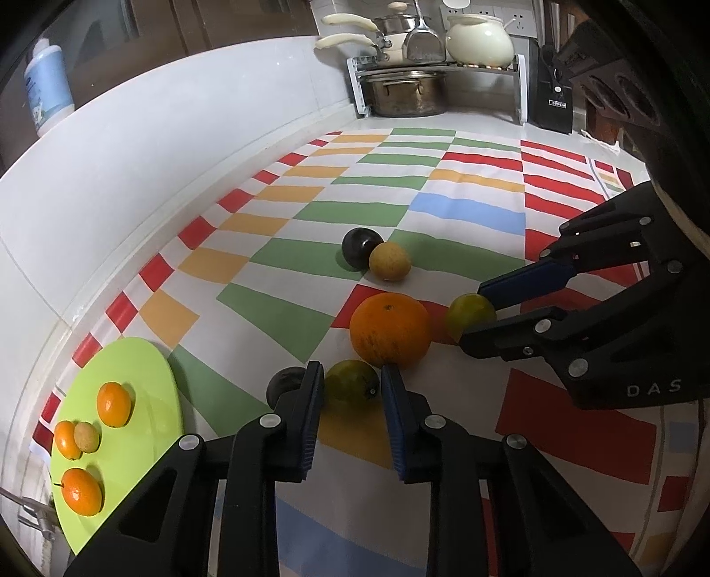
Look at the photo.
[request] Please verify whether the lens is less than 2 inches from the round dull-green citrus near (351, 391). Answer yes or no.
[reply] no
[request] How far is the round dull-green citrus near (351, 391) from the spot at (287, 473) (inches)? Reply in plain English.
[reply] Straight-line distance, the round dull-green citrus near (351, 391) to the spot at (287, 473): 2.2 inches.
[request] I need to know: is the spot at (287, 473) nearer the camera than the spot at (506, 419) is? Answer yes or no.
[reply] yes
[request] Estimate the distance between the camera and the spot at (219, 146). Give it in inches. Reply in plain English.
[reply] From the lens, the spot at (219, 146) is about 12.6 inches away.
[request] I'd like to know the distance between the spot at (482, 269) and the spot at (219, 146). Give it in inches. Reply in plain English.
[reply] Straight-line distance, the spot at (482, 269) to the spot at (219, 146): 15.1 inches.
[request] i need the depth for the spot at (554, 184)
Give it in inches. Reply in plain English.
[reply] The camera is separated from the spot at (554, 184) by 9.2 inches.
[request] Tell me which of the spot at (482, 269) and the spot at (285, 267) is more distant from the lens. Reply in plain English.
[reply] Of the spot at (482, 269) and the spot at (285, 267), the camera is farther from the spot at (285, 267).
